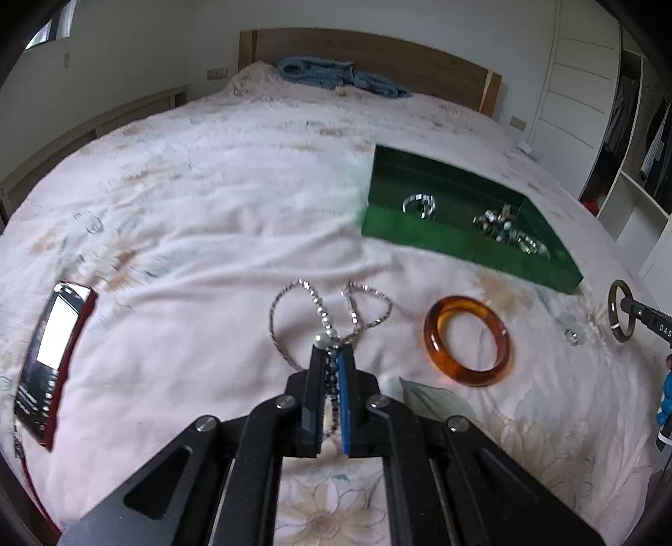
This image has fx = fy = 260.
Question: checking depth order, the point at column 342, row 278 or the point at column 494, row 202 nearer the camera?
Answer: The point at column 342, row 278.

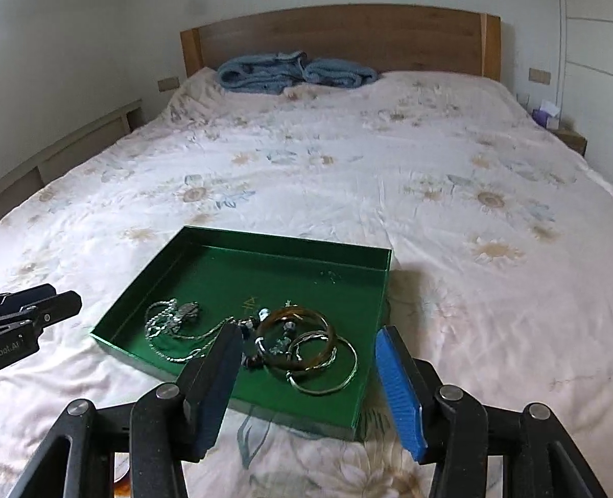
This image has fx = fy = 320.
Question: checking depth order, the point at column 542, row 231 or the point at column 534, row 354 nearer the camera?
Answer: The point at column 534, row 354.

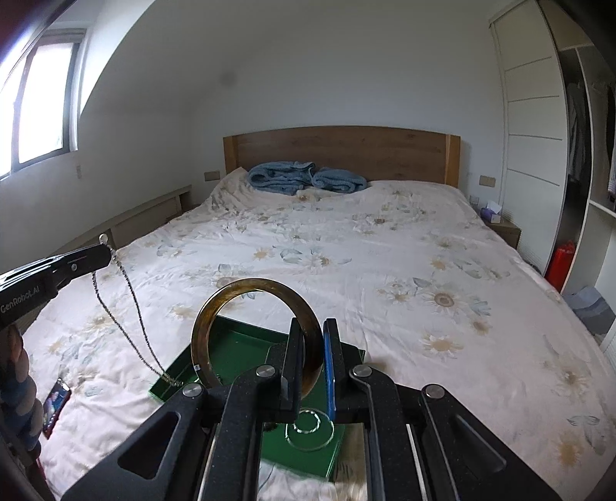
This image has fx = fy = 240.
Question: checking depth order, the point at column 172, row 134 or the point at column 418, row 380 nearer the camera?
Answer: The point at column 418, row 380.

